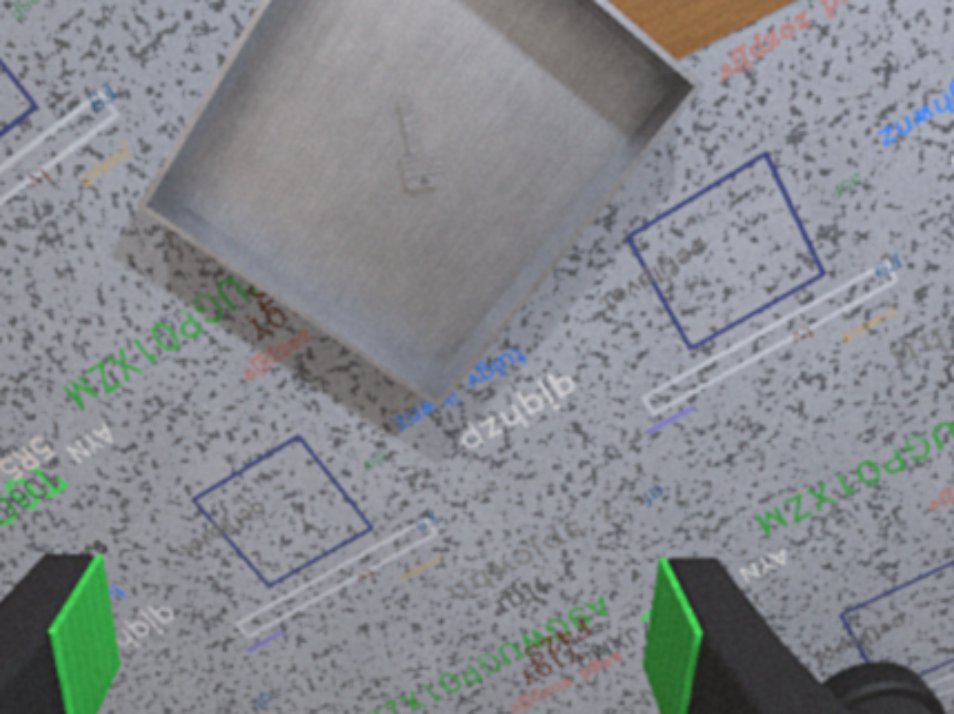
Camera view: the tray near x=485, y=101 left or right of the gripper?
Hmm, right.
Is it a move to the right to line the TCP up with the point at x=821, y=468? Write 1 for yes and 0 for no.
1
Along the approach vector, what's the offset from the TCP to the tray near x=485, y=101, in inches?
I'd say 12.7in.
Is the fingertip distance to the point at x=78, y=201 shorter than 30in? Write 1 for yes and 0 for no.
1
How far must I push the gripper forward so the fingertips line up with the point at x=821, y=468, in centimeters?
Around 32.2cm to go.
